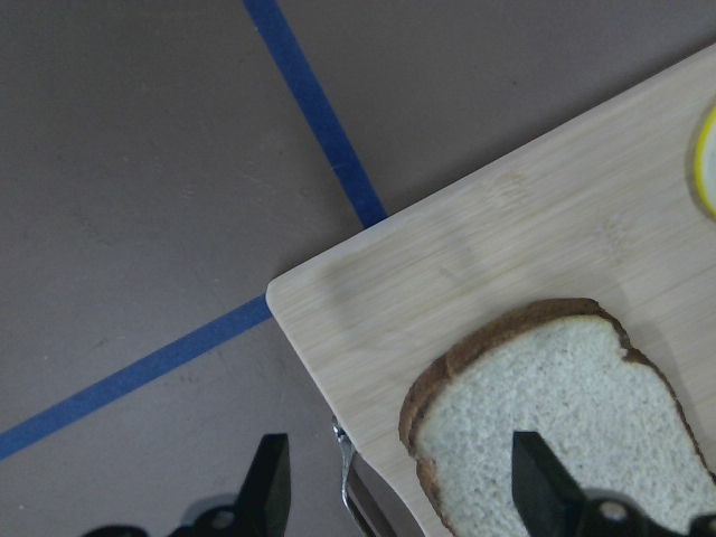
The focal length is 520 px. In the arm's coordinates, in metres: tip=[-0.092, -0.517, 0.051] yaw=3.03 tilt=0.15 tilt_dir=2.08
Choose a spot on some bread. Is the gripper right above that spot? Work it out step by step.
Bread: at (555, 369)
Going straight down, the gripper lands at: (382, 397)
Error right in the picture ≈ 0.061 m
Error up in the picture ≈ 0.013 m
Picture right, in the arm's axes = (cos(yaw), sin(yaw)) = (cos(3.03), sin(3.03)) = (-0.994, 0.111)
Picture up, in the arm's axes = (-sin(yaw), cos(yaw)) = (-0.111, -0.994)
Move = error right · picture right + error up · picture up = 0.061 · (-0.994, 0.111) + 0.013 · (-0.111, -0.994) = (-0.062, -0.006) m
New position = tip + move = (-0.092, -0.517) + (-0.062, -0.006) = (-0.154, -0.523) m
Length of the move = √((-0.062)² + (-0.006)²) = 0.062 m
Lined up (within 0.02 m)? 0.062 ≥ 0.02, so no
